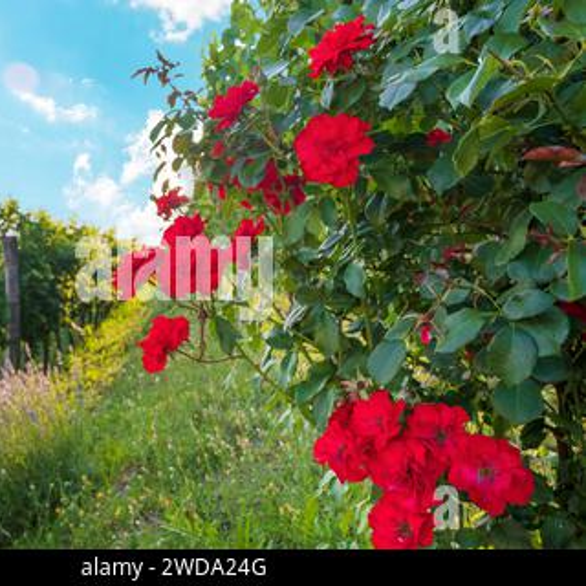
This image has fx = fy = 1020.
> Tell me the width of the green leaf @ [511, 356] in the real world.
about 3.8 cm
> Would you say the red rose @ [491, 473] is wider than 4 cm?
yes
> How far does the camera sit from the red rose @ [491, 473]?
about 85.6 cm
